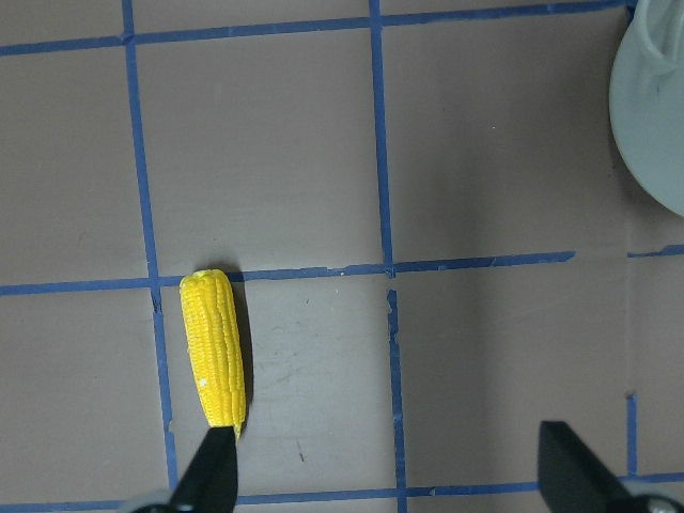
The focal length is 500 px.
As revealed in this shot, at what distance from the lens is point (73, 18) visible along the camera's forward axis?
48.7cm

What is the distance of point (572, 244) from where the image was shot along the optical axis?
498mm

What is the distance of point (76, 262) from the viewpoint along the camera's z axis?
0.51m

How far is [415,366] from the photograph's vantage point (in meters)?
0.52

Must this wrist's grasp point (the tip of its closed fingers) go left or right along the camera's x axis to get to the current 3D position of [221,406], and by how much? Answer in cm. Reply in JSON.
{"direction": "left", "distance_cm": 13.3}

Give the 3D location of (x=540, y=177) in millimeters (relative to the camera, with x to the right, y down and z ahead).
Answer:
(194, -80, 492)

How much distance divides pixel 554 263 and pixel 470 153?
0.14m

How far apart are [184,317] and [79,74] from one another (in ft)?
0.87

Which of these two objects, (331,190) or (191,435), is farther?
(191,435)

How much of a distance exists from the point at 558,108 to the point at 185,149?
37.1cm

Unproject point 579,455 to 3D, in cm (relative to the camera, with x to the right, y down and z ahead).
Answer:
(5.9, 4.9, 12.4)

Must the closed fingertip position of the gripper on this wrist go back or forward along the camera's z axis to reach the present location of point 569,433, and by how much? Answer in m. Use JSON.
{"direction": "back", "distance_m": 0.025}

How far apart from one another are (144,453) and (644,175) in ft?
1.90

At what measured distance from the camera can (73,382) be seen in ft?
1.73

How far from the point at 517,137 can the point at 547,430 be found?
0.40 m

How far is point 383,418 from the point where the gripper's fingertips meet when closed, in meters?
0.38

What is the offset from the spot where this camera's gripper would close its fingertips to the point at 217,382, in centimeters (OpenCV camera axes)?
(-13.6, 6.2, 32.0)

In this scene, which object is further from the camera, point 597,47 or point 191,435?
point 191,435

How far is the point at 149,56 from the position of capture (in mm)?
490

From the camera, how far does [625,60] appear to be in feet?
1.50

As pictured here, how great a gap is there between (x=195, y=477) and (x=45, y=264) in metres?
0.48

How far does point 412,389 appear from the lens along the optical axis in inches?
20.43

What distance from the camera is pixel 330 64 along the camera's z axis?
486 mm

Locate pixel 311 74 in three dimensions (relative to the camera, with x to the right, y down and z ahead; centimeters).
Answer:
(-3.3, -18.1, 48.8)
